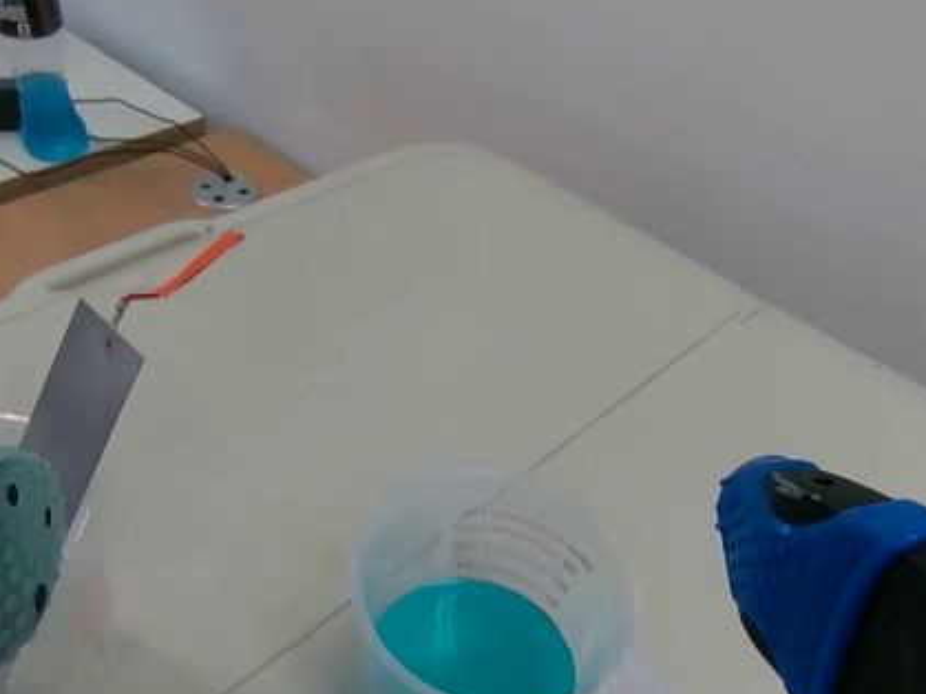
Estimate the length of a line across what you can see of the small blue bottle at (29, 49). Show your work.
True span ≈ 6.1 cm
Edge pixels: (6, 56), (63, 41)
Apparent span = √((63 − 6)² + (56 − 41)²) = 59 px
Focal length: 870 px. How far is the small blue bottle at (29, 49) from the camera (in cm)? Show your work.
Distance = focal length × true span ÷ apparent span = 870 × 6.1 ÷ 59 = 89.9 cm
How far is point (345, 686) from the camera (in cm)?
33.7
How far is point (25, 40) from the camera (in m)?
0.862
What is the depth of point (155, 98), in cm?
106.4
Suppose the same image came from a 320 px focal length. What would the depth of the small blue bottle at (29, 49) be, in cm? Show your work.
Distance = focal length × true span ÷ apparent span = 320 × 6.1 ÷ 59 = 33.1 cm
